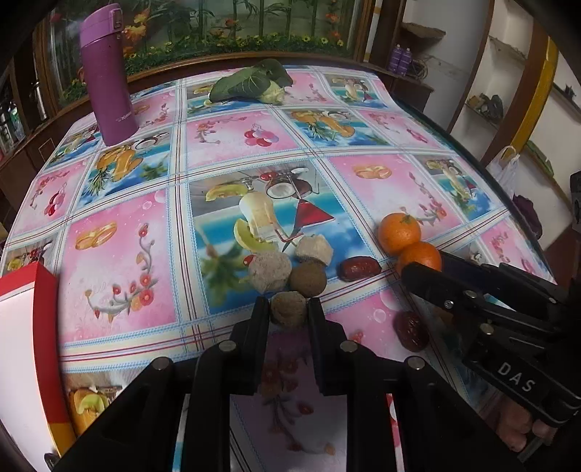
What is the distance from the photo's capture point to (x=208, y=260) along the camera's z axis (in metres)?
0.15

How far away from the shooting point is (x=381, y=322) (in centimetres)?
13.5

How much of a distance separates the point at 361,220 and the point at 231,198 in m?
0.11

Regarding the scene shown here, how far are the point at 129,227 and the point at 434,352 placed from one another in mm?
261

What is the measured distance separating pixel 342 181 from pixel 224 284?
5.80 inches

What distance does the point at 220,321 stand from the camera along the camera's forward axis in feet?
0.42

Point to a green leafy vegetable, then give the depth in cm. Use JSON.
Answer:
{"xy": [250, 81], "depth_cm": 28.6}

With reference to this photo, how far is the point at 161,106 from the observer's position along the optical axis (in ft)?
0.98

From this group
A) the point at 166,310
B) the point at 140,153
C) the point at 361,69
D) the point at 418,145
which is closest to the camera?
the point at 166,310

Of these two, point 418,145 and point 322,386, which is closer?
point 322,386

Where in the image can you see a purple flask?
(107, 73)

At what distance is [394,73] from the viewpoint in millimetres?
969

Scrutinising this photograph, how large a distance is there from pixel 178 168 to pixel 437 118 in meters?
1.72

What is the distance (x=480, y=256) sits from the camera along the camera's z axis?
17.8 cm

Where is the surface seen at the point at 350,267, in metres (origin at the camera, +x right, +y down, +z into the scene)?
(0.041, 0.014, 0.142)

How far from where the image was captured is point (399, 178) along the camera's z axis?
9.05 inches

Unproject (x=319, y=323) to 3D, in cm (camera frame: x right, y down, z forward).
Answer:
(1.4, 3.5, 9.5)

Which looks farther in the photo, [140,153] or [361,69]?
[361,69]

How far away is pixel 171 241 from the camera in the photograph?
15.5 centimetres

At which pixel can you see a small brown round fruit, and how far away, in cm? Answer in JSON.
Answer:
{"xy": [288, 308], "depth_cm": 11.7}
